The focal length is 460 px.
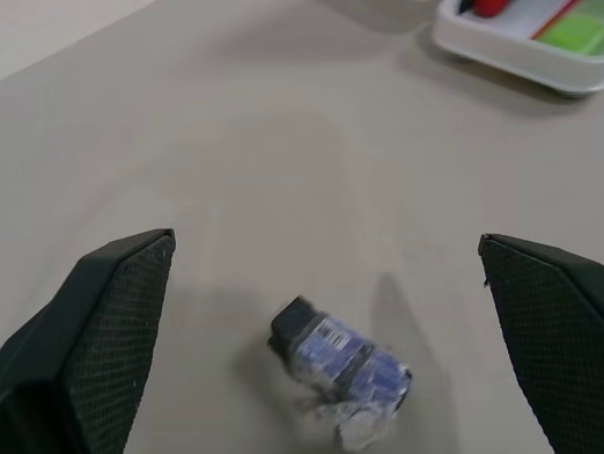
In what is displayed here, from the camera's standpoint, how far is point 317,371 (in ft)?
0.374

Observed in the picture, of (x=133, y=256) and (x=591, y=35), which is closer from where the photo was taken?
(x=133, y=256)

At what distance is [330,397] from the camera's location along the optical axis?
0.114 meters

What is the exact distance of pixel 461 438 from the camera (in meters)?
0.114

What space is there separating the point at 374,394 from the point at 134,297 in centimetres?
6.1

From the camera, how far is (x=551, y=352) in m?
0.077

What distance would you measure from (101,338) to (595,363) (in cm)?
7.2

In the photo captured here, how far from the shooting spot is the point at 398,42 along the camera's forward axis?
25.3cm

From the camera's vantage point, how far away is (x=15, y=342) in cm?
6.1

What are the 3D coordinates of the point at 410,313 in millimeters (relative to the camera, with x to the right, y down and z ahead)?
(33, 26, 140)

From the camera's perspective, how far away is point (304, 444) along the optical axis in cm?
11.9

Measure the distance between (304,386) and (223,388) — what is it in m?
0.022

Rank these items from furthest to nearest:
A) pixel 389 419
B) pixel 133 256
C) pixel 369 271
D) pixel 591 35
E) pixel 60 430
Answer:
pixel 591 35 → pixel 369 271 → pixel 389 419 → pixel 133 256 → pixel 60 430

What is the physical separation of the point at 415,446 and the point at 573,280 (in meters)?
0.067

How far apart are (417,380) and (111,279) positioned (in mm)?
89

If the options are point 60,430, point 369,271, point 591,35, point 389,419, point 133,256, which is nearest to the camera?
point 60,430

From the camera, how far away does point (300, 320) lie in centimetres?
12.3

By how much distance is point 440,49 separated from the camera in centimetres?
24.6

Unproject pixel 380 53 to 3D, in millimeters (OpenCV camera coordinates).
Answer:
(42, -95, 247)

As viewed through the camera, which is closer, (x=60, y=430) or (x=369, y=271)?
(x=60, y=430)

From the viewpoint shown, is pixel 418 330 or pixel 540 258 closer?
pixel 540 258

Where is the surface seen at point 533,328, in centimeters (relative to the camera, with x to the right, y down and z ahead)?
(4.2, 1.8, 8.2)
